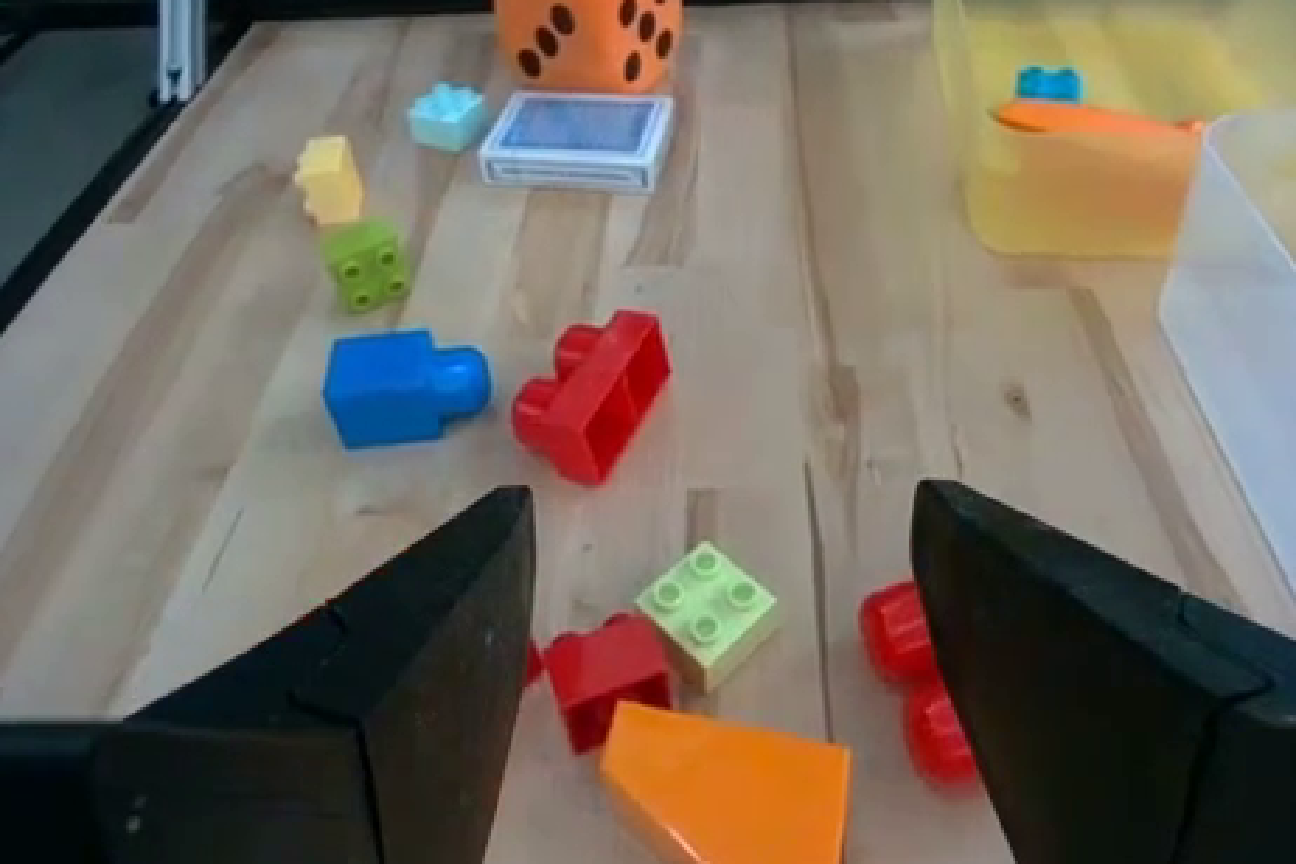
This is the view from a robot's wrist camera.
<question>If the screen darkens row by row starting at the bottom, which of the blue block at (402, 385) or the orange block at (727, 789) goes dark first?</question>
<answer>the orange block</answer>
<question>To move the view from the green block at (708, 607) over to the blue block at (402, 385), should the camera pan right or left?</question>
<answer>left</answer>
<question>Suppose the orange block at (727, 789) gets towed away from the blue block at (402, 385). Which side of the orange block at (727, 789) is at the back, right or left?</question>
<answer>left</answer>
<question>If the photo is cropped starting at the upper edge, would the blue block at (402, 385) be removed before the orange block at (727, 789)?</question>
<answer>yes</answer>
